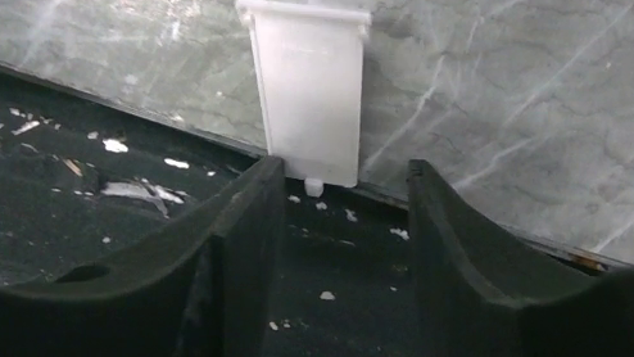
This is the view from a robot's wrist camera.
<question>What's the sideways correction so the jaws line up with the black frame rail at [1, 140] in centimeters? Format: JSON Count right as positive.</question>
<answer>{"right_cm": -9.0}</answer>
